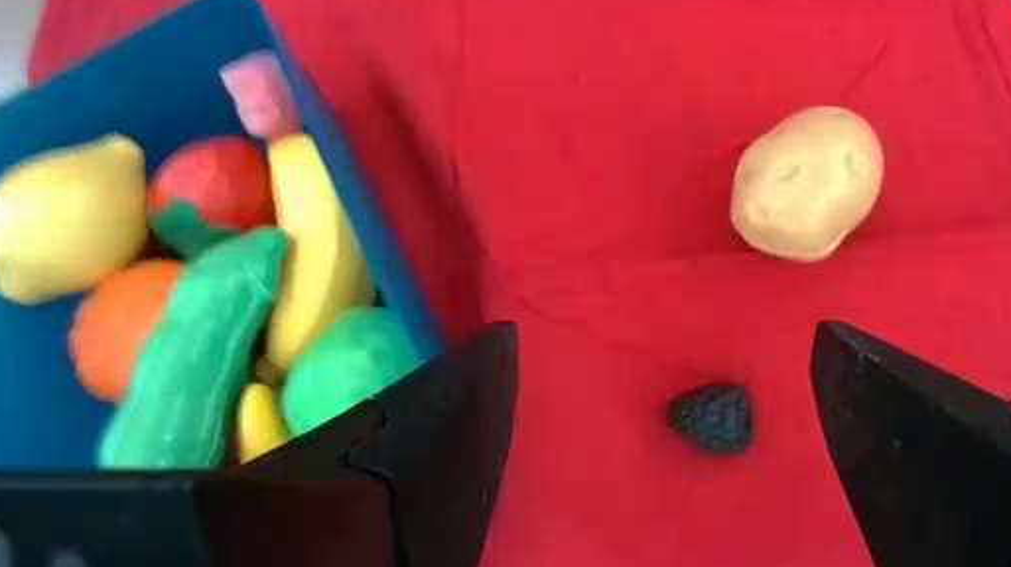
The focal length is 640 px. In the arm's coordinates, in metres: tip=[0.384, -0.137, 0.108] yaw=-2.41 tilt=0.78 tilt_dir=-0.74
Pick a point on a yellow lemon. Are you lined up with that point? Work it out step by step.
Yellow lemon: pixel (62, 217)
Where the gripper would land, going straight down: (660, 439)
Error right in the picture ≈ -0.191 m
Error up in the picture ≈ 0.066 m
Picture right, in the arm's axes = (cos(yaw), sin(yaw)) = (cos(-2.41), sin(-2.41)) = (-0.744, -0.668)
Picture up, in the arm's axes = (-sin(yaw), cos(yaw)) = (0.668, -0.744)
Move = error right · picture right + error up · picture up = -0.191 · (-0.744, -0.668) + 0.066 · (0.668, -0.744) = (0.186, 0.078) m
Goal = tip + move = (0.384, -0.137) + (0.186, 0.078) = (0.570, -0.059) m
Length of the move = √(0.186² + 0.078²) = 0.202 m
Lined up (within 0.02 m)? 0.202 ≥ 0.02, so no
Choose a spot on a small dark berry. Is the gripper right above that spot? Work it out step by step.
Small dark berry: pixel (710, 414)
Where the gripper would land, going straight down: (660, 439)
Error right in the picture ≈ 0.017 m
Error up in the picture ≈ 0.005 m
Picture right, in the arm's axes = (cos(yaw), sin(yaw)) = (cos(-2.41), sin(-2.41)) = (-0.744, -0.668)
Picture up, in the arm's axes = (-sin(yaw), cos(yaw)) = (0.668, -0.744)
Move = error right · picture right + error up · picture up = 0.017 · (-0.744, -0.668) + 0.005 · (0.668, -0.744) = (-0.009, -0.015) m
Goal = tip + move = (0.384, -0.137) + (-0.009, -0.015) = (0.375, -0.152) m
Length of the move = √((-0.009)² + (-0.015)²) = 0.017 m
Lined up (within 0.02 m)? 0.017 < 0.02, so yes
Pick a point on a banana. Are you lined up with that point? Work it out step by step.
Banana: pixel (316, 266)
Where the gripper would land, going straight down: (660, 439)
Error right in the picture ≈ -0.112 m
Error up in the picture ≈ 0.053 m
Picture right, in the arm's axes = (cos(yaw), sin(yaw)) = (cos(-2.41), sin(-2.41)) = (-0.744, -0.668)
Picture up, in the arm's axes = (-sin(yaw), cos(yaw)) = (0.668, -0.744)
Move = error right · picture right + error up · picture up = -0.112 · (-0.744, -0.668) + 0.053 · (0.668, -0.744) = (0.119, 0.035) m
Goal = tip + move = (0.384, -0.137) + (0.119, 0.035) = (0.503, -0.102) m
Length of the move = √(0.119² + 0.035²) = 0.124 m
Lined up (within 0.02 m)? 0.124 ≥ 0.02, so no
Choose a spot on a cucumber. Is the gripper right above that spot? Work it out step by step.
Cucumber: pixel (203, 345)
Where the gripper would land, going straight down: (660, 439)
Error right in the picture ≈ -0.134 m
Error up in the picture ≈ 0.023 m
Picture right, in the arm's axes = (cos(yaw), sin(yaw)) = (cos(-2.41), sin(-2.41)) = (-0.744, -0.668)
Picture up, in the arm's axes = (-sin(yaw), cos(yaw)) = (0.668, -0.744)
Move = error right · picture right + error up · picture up = -0.134 · (-0.744, -0.668) + 0.023 · (0.668, -0.744) = (0.115, 0.072) m
Goal = tip + move = (0.384, -0.137) + (0.115, 0.072) = (0.499, -0.065) m
Length of the move = √(0.115² + 0.072²) = 0.136 m
Lined up (within 0.02 m)? 0.136 ≥ 0.02, so no
